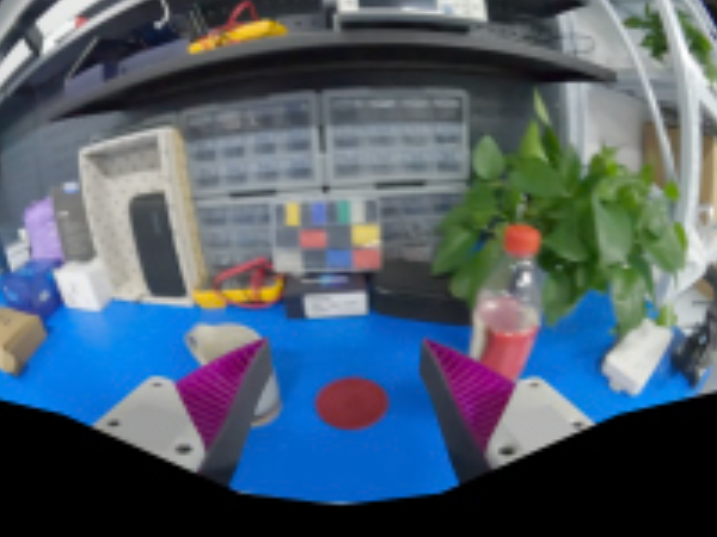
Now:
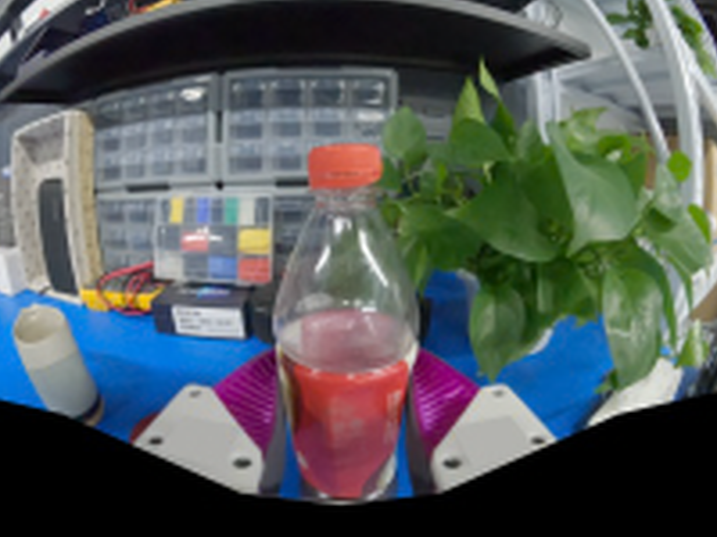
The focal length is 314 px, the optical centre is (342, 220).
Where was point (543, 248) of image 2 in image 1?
[581, 251]
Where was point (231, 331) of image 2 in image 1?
[355, 309]
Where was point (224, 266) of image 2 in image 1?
[340, 258]
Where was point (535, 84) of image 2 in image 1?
[567, 86]
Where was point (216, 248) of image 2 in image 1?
[333, 243]
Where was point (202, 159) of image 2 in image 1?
[309, 168]
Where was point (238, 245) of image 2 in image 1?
[352, 239]
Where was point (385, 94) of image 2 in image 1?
[459, 110]
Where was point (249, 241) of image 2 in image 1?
[361, 236]
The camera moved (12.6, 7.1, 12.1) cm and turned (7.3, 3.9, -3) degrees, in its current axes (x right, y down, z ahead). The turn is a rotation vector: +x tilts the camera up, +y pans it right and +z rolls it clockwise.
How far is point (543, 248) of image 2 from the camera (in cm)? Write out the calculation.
Match in image 1: (581, 251)
Lens distortion: too large to triangulate
Depth by eye ≈ 17.9 cm
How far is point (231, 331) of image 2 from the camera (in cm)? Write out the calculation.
Match in image 1: (355, 309)
Lens distortion: too large to triangulate
Depth by eye ≈ 38.3 cm
